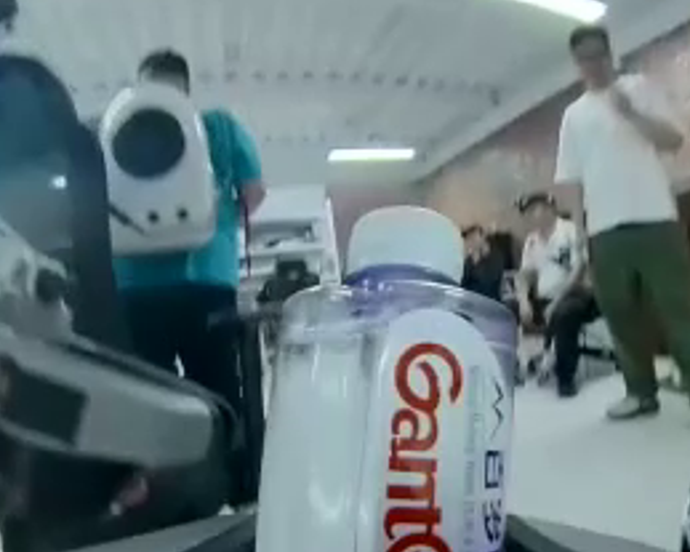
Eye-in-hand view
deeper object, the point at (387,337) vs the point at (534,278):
point at (534,278)
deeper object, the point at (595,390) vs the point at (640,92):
point at (595,390)
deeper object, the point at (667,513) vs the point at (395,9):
point at (395,9)
